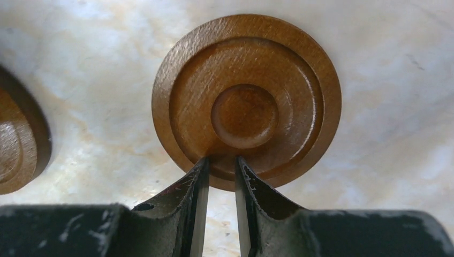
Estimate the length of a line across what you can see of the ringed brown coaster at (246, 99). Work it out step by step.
True size ~ 11.2 cm
Opposite edges: (152, 109), (340, 93)
Apparent size = sqrt((340 - 152)**2 + (109 - 93)**2) = 189 px
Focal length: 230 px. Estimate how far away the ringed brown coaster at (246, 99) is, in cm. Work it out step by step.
Distance from the camera = focal length * true size / apparent size = 230 * 11.2 / 189 = 13.6 cm
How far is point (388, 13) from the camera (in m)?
0.117
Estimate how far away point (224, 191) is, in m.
0.173
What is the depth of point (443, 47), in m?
0.123
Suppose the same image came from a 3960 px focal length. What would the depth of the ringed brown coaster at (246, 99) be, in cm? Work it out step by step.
Distance from the camera = focal length * true size / apparent size = 3960 * 11.2 / 189 = 234.7 cm
